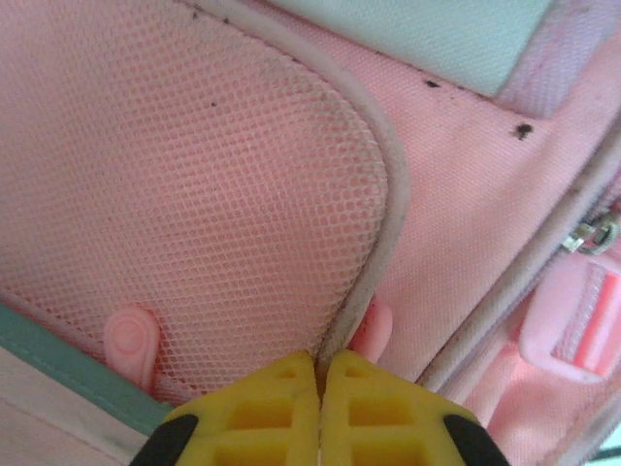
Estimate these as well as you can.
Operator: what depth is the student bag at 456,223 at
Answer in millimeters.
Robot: 97
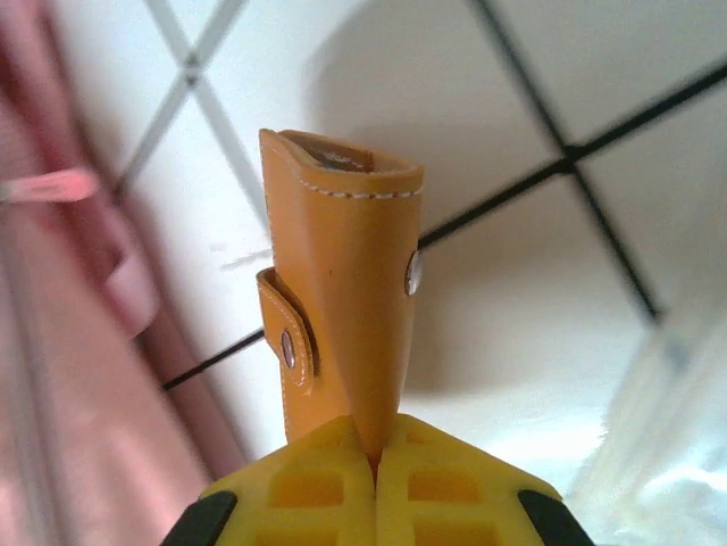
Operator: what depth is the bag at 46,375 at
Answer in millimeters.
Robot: 185
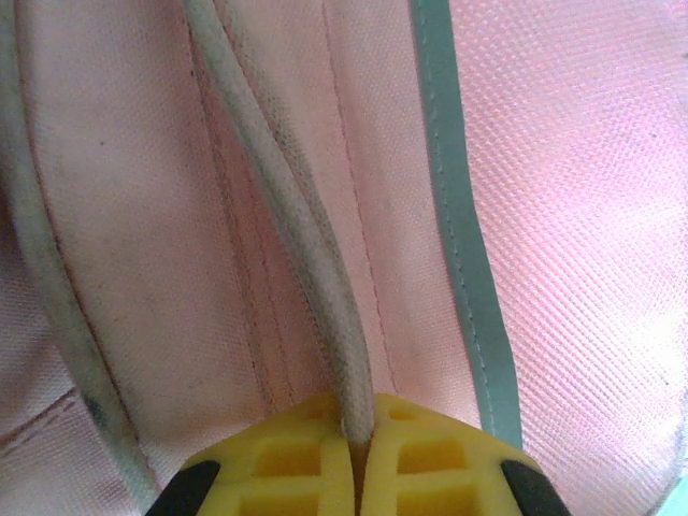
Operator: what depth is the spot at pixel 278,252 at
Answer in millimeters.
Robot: 94
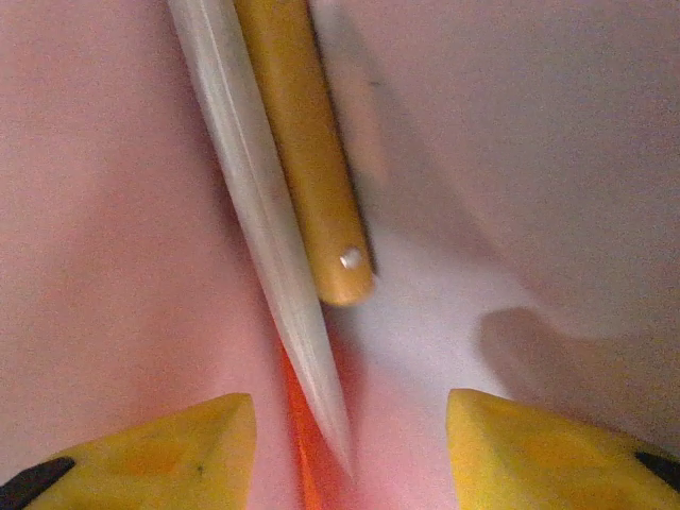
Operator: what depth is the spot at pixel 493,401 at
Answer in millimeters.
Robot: 82
